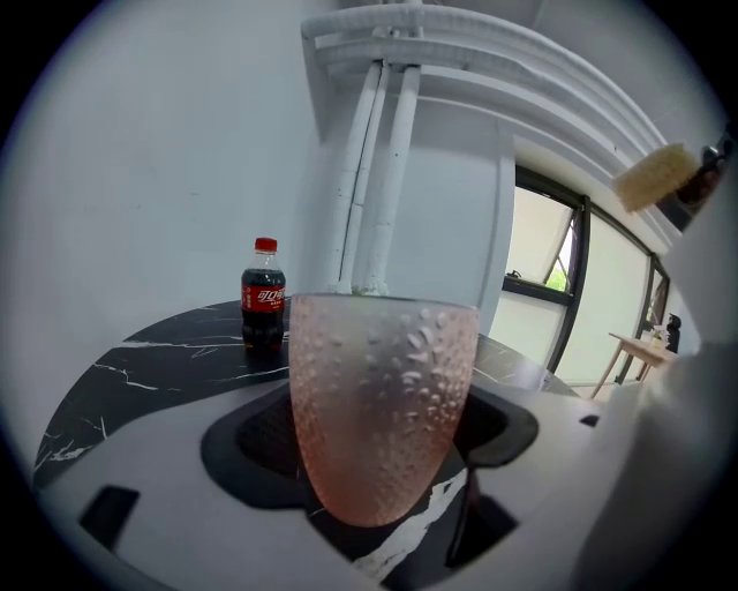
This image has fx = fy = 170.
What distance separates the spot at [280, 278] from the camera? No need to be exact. The camera is 23 cm from the spot at [280, 278].
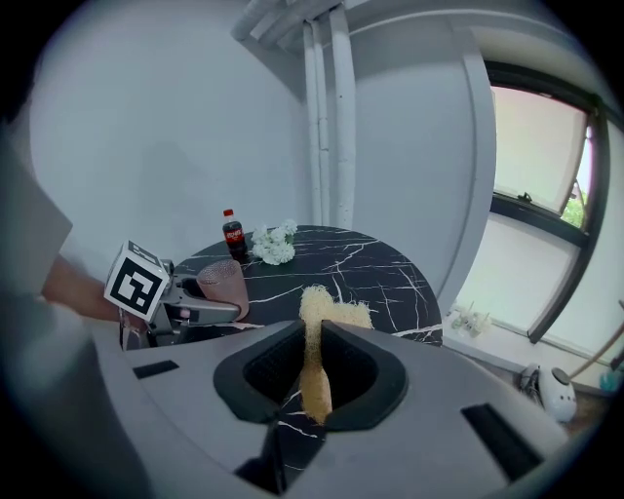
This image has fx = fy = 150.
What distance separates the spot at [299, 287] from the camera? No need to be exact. The camera is 33 cm from the spot at [299, 287].
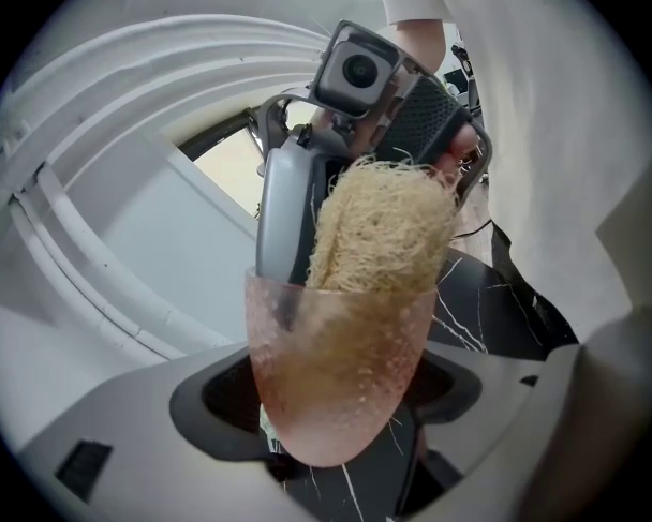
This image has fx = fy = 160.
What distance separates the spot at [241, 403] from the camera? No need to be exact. The camera is 7 cm from the spot at [241, 403].
